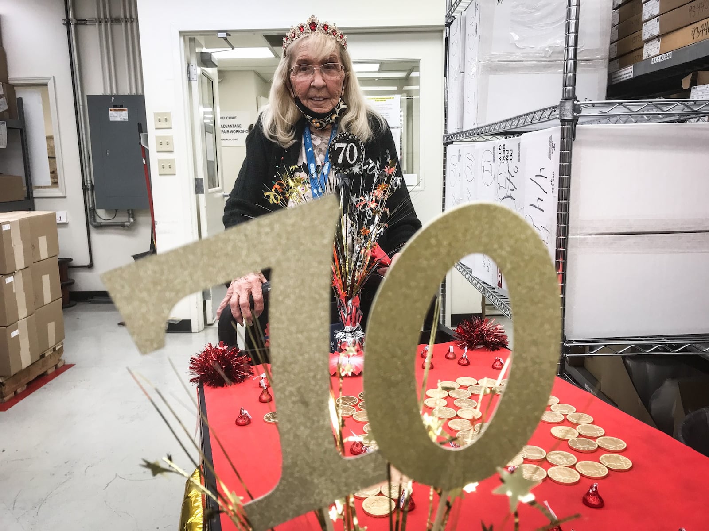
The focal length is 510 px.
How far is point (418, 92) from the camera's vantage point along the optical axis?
3.47 meters

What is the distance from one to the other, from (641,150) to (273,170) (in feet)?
3.70

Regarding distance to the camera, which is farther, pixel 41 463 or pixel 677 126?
pixel 41 463

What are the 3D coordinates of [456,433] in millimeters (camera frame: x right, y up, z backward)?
(195, -320, -967)

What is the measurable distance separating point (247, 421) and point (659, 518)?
0.71 metres

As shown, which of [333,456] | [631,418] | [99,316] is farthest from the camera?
[99,316]

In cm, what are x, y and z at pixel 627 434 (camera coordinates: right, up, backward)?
(52, -32, -96)

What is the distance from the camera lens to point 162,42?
3.46 meters

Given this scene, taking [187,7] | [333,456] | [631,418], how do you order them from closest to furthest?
[333,456] → [631,418] → [187,7]

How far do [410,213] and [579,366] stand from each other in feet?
3.66

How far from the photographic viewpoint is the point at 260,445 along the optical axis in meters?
0.93

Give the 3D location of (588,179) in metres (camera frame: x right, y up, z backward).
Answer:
(0.57, 0.21, -1.24)

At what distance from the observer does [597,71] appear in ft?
5.21

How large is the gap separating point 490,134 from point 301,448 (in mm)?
1654

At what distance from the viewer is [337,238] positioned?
1.17 meters

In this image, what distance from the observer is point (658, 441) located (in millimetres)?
927

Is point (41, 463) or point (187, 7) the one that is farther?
point (187, 7)

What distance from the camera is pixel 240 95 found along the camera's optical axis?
7.08 m

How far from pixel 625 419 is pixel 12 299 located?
2.93m

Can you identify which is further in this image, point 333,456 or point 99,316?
point 99,316

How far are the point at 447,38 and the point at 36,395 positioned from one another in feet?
9.43

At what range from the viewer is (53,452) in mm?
2264

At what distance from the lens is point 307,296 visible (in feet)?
1.52
